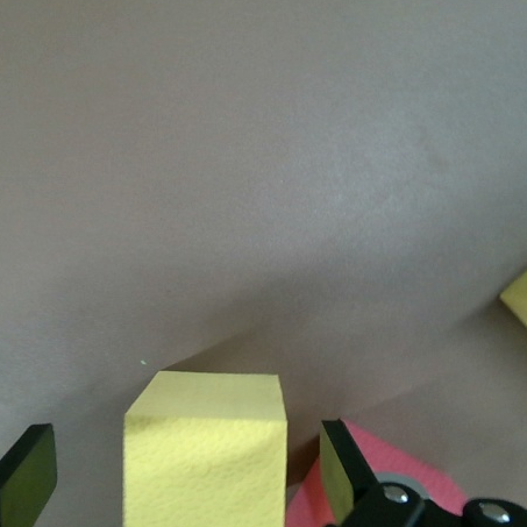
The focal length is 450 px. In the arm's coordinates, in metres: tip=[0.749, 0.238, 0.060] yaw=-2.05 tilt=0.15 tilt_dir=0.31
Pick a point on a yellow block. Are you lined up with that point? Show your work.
Yellow block: at (206, 455)
Going straight down, the gripper lands at: (189, 426)
Offset right in the image: about 0.007 m
Offset up in the image: about -0.011 m
Image right, in the arm's axes = (cos(yaw), sin(yaw)) = (cos(-2.05), sin(-2.05)) = (-0.461, -0.887)
Image up, in the arm's axes = (-sin(yaw), cos(yaw)) = (0.887, -0.461)
Move = offset right * image right + offset up * image up = 0.007 * (-0.461, -0.887) + (-0.011) * (0.887, -0.461) = (-0.013, -0.001) m
New position = tip + move = (0.749, 0.238) + (-0.013, -0.001) = (0.736, 0.237) m
Length of the move = sqrt((-0.013)^2 + (-0.001)^2) = 0.013 m
Lined up (within 0.02 m)? 0.013 < 0.02, so yes
